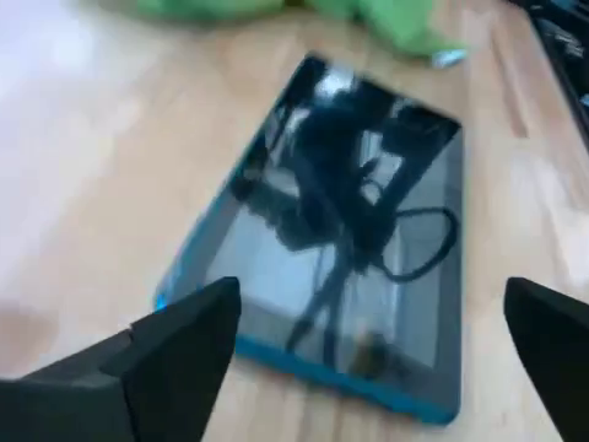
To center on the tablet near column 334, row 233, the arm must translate left.
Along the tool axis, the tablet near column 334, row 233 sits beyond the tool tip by 6.6 cm.
